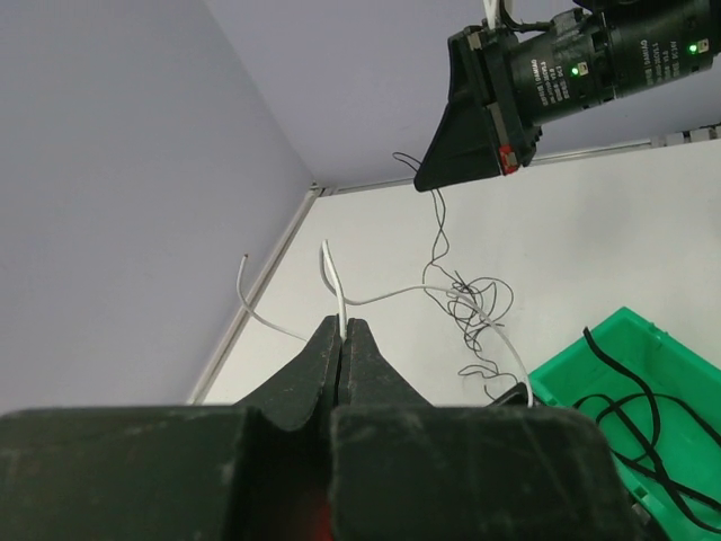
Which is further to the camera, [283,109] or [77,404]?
[283,109]

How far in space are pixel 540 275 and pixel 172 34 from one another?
2.175 feet

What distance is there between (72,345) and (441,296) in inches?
19.22

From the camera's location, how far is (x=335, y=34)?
2.358 ft

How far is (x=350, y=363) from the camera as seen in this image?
9.9 centimetres

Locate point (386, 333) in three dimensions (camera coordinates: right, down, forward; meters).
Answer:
(0.033, 0.079, 0.619)

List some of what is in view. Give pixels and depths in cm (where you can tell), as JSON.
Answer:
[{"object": "green bin", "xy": [569, 378], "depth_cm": 41.6}, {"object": "white cable", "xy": [383, 295]}]

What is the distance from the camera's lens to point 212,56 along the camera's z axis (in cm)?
75.6

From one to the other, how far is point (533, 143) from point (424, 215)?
17.64 inches

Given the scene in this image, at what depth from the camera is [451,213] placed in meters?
0.729

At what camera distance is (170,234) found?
27.03 inches

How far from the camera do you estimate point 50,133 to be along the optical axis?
53.7 cm

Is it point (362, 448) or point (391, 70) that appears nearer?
point (362, 448)

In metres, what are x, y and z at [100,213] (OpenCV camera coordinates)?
(-0.355, -0.085, 0.590)

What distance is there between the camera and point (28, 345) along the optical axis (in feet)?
1.691

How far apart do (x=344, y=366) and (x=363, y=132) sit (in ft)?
2.669

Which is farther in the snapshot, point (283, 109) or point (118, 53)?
point (283, 109)

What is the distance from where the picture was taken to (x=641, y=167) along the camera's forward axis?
61.8cm
